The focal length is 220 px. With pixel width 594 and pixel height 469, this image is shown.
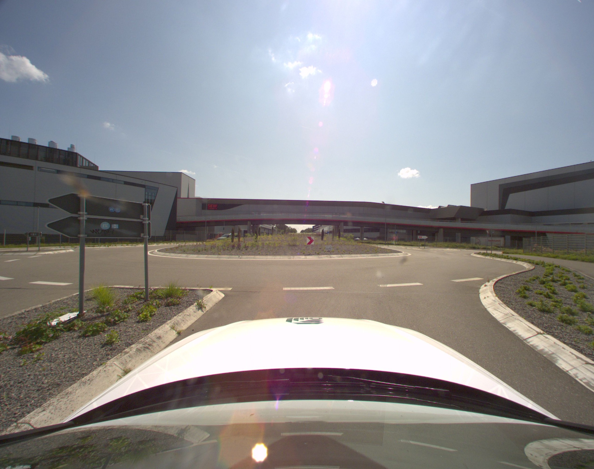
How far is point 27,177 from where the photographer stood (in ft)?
122

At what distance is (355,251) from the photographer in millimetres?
16990

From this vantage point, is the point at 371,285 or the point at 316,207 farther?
the point at 316,207

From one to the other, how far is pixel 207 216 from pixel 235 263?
52.1 metres

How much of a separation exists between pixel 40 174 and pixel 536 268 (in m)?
63.8

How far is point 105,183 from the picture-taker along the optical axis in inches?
1747

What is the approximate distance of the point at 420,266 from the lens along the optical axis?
10933 mm

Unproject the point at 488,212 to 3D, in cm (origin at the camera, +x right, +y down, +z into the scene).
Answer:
(6586, -717, 7798)

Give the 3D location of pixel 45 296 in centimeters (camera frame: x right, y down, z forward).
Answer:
(-617, 150, 536)

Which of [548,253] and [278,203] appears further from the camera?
[278,203]

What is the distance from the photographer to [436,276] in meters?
8.19

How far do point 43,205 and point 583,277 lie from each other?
207 feet

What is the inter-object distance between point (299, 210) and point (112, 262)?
60174 millimetres

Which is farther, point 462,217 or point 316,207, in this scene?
point 462,217

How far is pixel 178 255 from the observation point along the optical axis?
49.2 feet

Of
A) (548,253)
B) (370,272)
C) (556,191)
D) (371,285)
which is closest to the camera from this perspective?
(371,285)

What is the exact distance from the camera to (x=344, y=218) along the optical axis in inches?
2296

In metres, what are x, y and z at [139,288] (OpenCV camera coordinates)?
(-4.18, 1.42, 5.75)

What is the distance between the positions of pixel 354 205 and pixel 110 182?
200 feet

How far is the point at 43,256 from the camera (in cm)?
1587

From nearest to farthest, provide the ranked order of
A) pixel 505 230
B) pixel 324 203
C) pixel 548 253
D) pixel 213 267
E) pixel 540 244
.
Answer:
pixel 213 267
pixel 548 253
pixel 540 244
pixel 505 230
pixel 324 203

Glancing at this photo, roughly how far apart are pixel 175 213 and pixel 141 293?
5962 centimetres

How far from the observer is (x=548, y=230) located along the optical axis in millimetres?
43437
